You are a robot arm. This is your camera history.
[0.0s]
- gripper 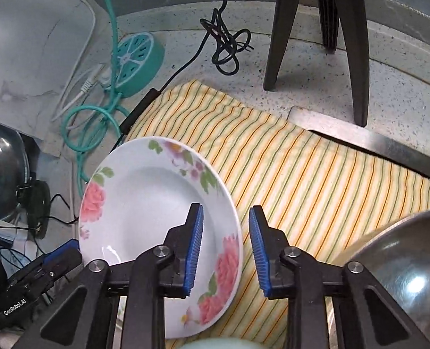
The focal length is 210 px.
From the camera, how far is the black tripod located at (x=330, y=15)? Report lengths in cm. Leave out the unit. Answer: 12.5
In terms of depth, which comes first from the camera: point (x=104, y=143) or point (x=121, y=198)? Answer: point (x=121, y=198)
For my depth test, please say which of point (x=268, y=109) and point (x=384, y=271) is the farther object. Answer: point (x=268, y=109)
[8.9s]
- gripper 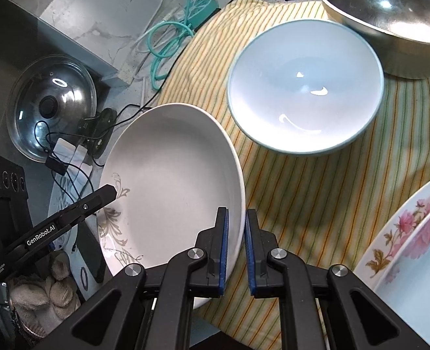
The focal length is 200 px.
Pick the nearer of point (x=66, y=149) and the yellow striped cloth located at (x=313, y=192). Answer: yellow striped cloth located at (x=313, y=192)
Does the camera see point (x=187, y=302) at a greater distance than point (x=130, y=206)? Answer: no
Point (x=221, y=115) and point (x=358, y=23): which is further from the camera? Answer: point (x=221, y=115)
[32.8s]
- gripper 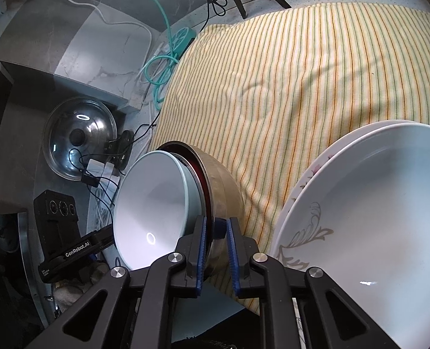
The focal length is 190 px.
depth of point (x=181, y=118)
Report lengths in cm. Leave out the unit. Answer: 30.1
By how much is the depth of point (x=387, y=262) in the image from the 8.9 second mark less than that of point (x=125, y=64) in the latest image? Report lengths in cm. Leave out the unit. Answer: 38.4
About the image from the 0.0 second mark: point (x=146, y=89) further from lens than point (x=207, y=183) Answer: yes
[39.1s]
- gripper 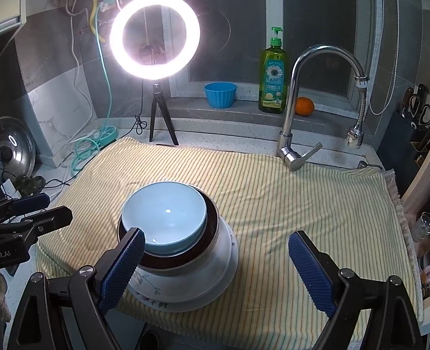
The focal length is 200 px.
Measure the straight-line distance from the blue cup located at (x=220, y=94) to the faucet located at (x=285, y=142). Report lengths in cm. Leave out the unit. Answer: 27.0
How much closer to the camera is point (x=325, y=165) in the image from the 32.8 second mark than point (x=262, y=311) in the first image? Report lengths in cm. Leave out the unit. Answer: 5.0
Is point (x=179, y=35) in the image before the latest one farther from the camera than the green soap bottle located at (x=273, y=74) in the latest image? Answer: no
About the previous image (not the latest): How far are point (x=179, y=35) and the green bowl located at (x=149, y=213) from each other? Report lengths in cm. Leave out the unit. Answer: 52.8
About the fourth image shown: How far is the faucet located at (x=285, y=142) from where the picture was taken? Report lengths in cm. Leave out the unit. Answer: 47.5
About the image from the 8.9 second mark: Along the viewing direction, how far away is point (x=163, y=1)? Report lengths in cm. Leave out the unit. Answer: 40.5
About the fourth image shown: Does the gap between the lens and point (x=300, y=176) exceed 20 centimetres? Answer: yes
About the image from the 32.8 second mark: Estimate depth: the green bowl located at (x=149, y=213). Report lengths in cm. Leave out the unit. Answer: 15.9
